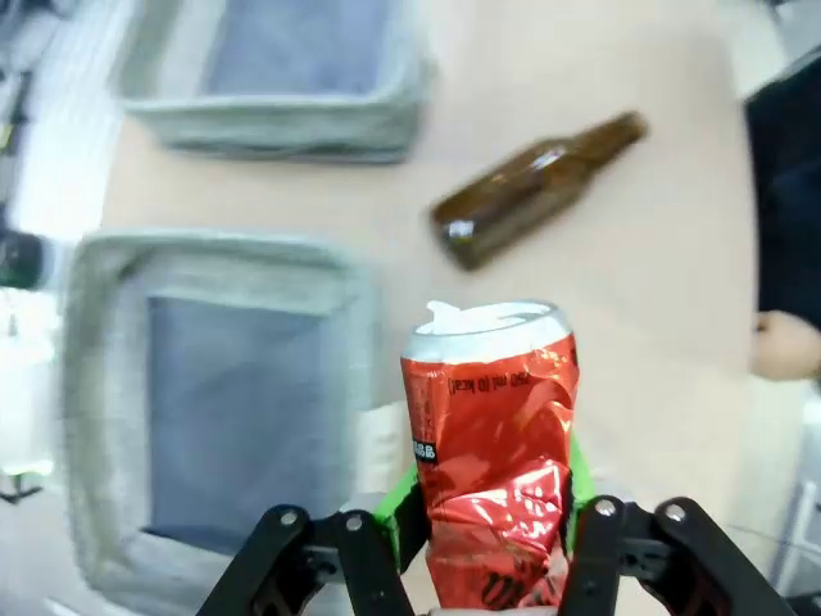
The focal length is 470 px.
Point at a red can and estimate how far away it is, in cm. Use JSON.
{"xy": [489, 371], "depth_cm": 10.7}
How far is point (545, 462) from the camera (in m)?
0.108
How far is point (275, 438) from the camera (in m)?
0.334
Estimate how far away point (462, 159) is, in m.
0.340
